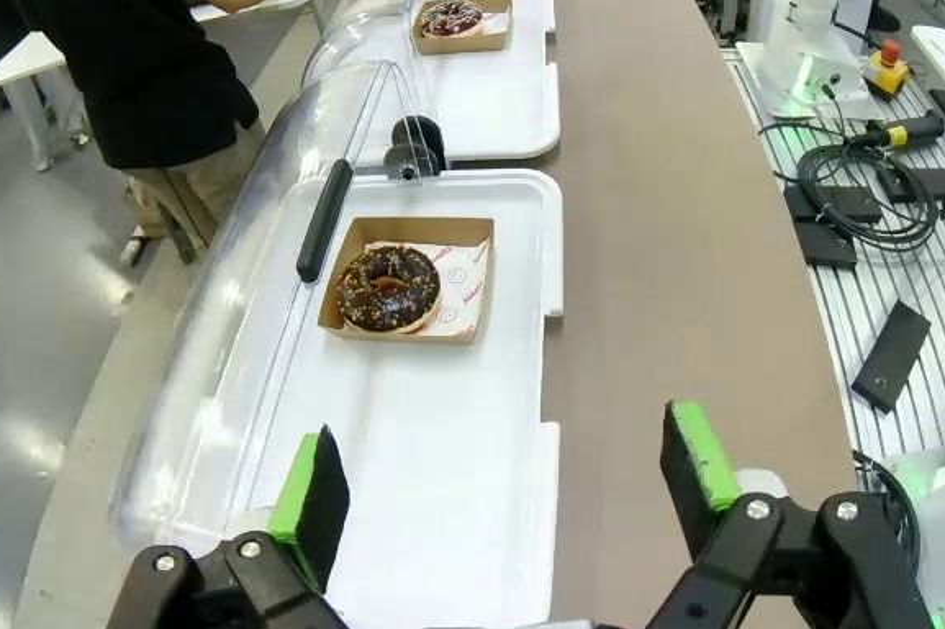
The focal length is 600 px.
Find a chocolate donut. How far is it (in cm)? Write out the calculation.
Pixel: (388, 290)
Opposite edges: (338, 289), (439, 289)
Apparent span = 439 - 338 = 101 px
Real span ≈ 9.1 cm
Depth = focal length × real span / apparent span = 600 × 9.1 / 101 = 54.1 cm
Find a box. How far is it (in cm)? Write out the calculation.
Pixel: (446, 231)
Opposite edges: (332, 274), (490, 282)
Apparent span = √((490 - 332)² + (282 - 274)²) = 158 px
Real span ≈ 14.7 cm
Depth = focal length × real span / apparent span = 600 × 14.7 / 158 = 55.8 cm
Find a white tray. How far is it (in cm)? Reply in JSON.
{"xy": [451, 454], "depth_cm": 43.7}
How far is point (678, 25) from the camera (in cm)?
80.9
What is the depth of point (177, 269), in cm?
192.3
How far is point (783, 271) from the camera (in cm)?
50.7
